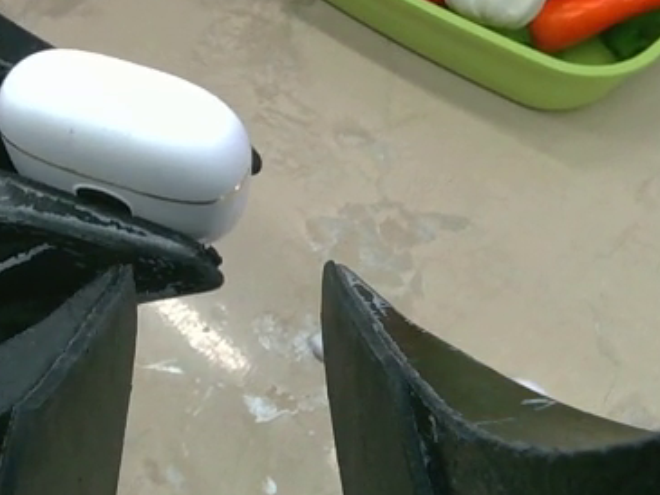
the charging case seen at (116, 132) longest visible dimension	0.051 m
the charging case seen at (116, 132) width, estimated	0.030 m
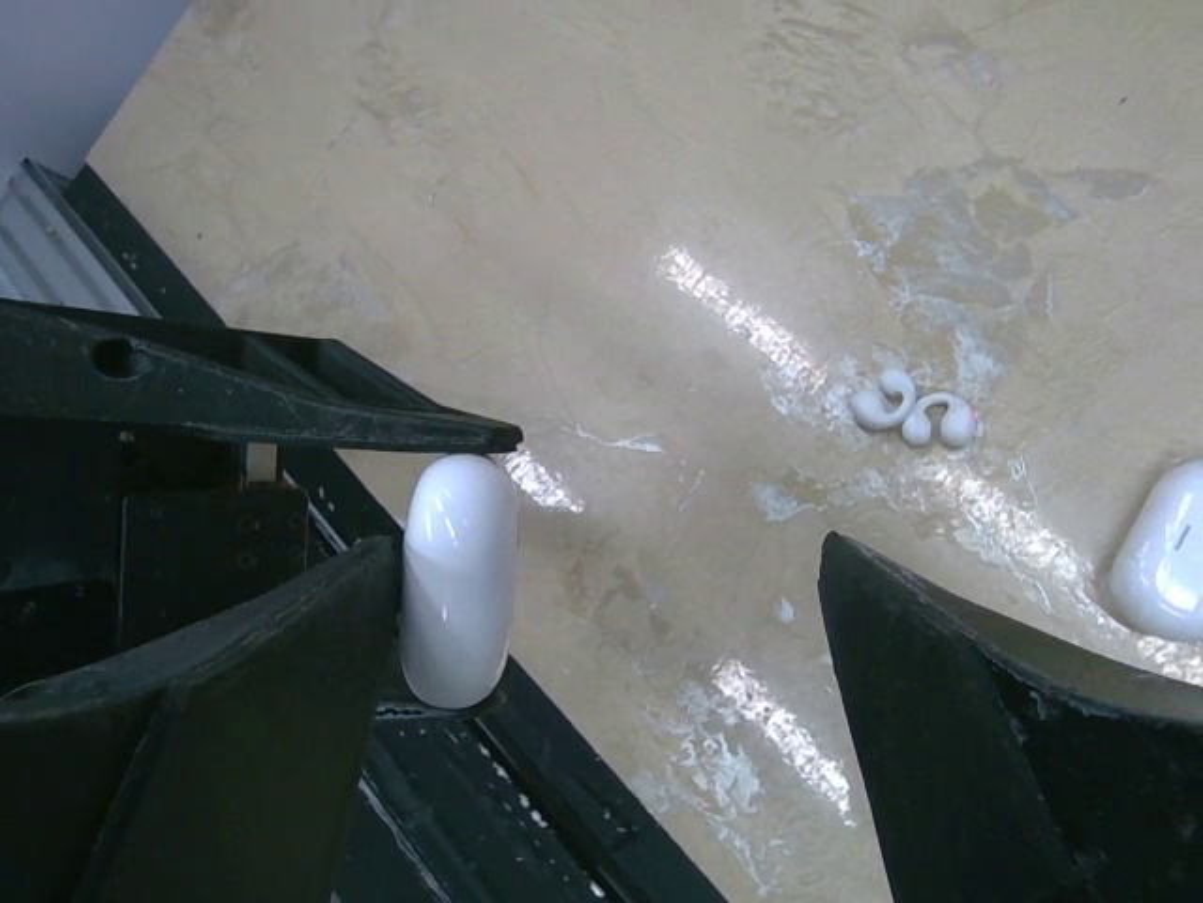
the small white pod seen at (461, 525) longest visible dimension	0.052 m
the small white pod seen at (461, 525) width, estimated	0.023 m
